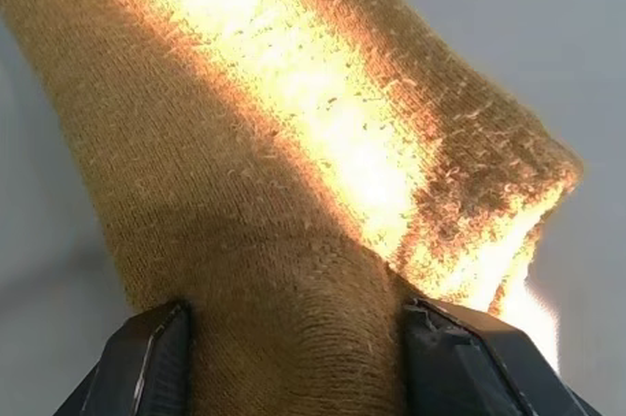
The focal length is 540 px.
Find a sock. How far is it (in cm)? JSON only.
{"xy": [296, 162], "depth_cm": 10.1}
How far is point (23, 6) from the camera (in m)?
0.12
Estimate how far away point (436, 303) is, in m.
0.09
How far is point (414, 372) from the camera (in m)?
0.09
